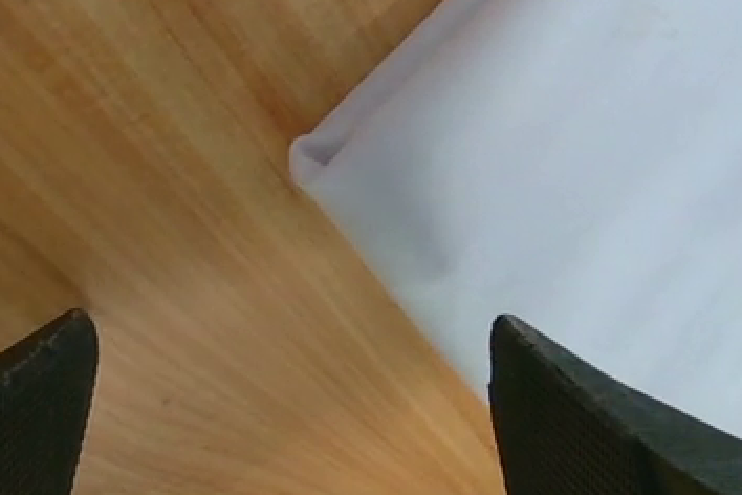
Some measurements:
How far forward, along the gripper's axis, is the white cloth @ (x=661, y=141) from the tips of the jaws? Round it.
roughly 0.05 m
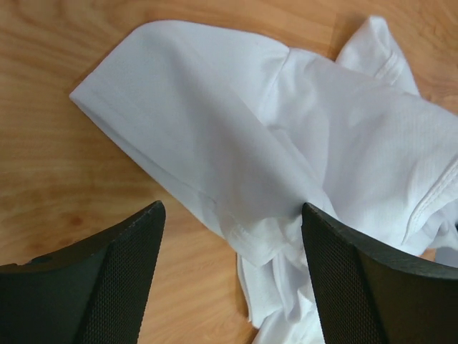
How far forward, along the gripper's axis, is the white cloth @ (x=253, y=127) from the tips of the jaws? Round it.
roughly 0.03 m
